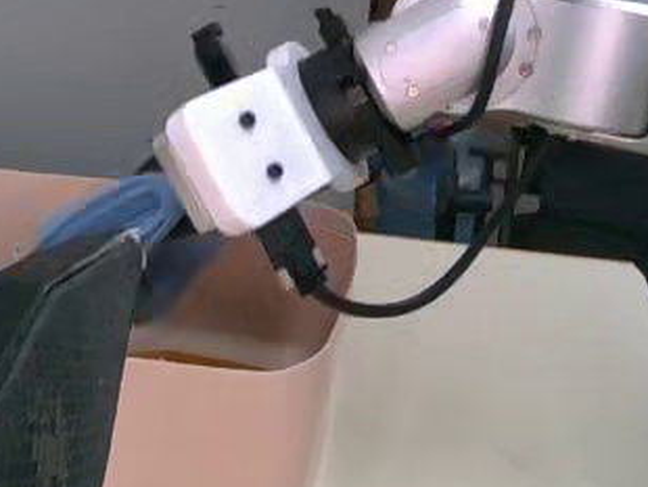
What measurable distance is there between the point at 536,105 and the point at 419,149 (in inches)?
1.81

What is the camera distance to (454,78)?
0.951ft

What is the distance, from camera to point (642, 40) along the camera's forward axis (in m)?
0.281

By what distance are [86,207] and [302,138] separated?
10.0cm

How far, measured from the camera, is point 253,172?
0.944 feet

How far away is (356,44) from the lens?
0.975 feet

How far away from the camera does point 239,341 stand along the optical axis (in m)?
0.483

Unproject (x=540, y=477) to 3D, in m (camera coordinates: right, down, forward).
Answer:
(0.106, 0.114, 0.412)

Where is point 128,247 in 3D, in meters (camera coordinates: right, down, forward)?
(-0.022, 0.000, 0.094)

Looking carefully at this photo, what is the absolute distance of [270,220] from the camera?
0.296 m

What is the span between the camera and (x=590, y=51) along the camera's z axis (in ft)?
0.941

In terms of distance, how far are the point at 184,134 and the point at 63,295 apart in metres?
0.208

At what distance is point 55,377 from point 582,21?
25.7 cm

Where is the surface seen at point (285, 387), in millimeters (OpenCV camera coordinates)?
(-14, 52, 312)

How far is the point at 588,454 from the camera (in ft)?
1.408

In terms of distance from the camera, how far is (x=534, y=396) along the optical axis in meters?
0.470
